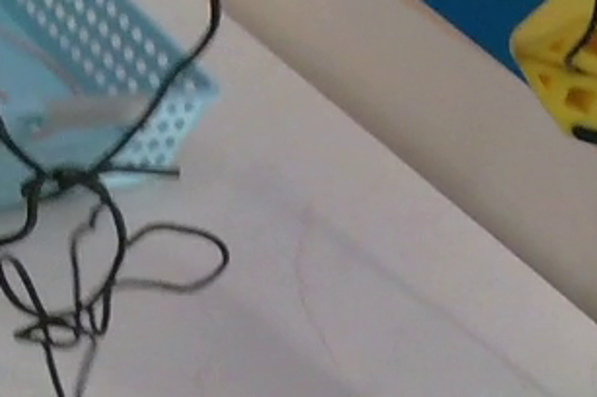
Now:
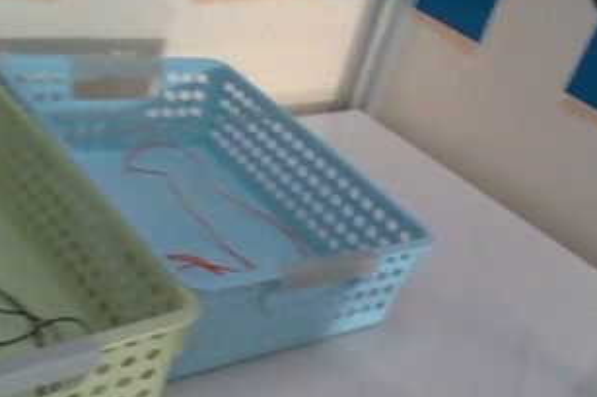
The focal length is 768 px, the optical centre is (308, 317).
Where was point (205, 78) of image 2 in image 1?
out of view
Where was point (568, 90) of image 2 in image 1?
out of view
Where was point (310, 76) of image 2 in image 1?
out of view
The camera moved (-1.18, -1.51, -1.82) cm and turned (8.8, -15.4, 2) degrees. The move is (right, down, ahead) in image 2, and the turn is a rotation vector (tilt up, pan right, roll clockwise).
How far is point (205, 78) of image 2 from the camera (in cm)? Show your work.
Match in image 1: out of view, so can't triangulate
Depth by eye ≈ 67.6 cm
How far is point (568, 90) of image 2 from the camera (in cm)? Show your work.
Match in image 1: out of view, so can't triangulate
Depth by eye ≈ 76.5 cm
